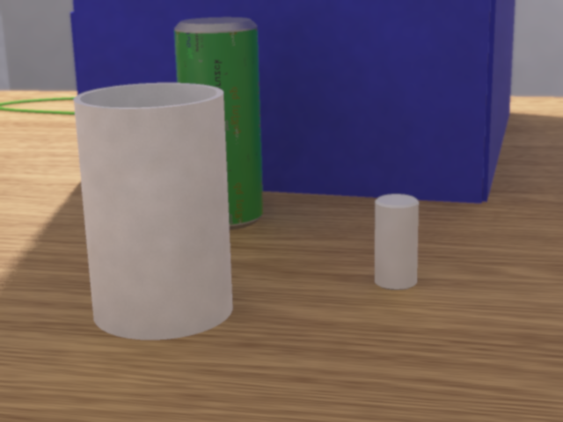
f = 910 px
If you stretched a string from the cylinder at (396, 242) straight to the surface at (216, 311), how long would it be? Use centimeters. Digits only.
10.4
Can you tell how far the cylinder at (396, 242) is from the camera? Use centimeters. Digits only.
48.3
What's the distance to the surface at (403, 345) from the camera position? Use centimeters. Digits only.
42.7
Looking at this photo, is the surface at (498, 7) farther from the camera than the mug at (156, 207)? Answer yes or no.
yes
For this image, determine the depth of the surface at (216, 311). Use centimeters. Digits only.
45.2
